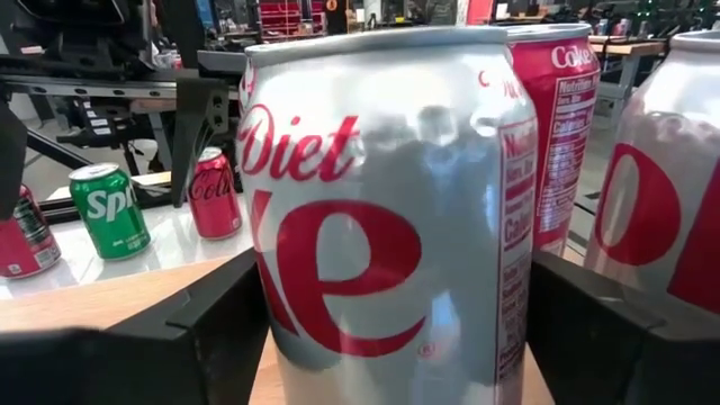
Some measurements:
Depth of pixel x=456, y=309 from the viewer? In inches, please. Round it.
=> 3in
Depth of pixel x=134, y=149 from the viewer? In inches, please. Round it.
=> 94in
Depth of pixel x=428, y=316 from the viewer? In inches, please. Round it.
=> 3in
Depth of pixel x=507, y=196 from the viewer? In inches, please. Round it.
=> 3in
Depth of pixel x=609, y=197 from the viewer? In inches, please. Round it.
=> 4in
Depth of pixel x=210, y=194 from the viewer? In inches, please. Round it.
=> 19in
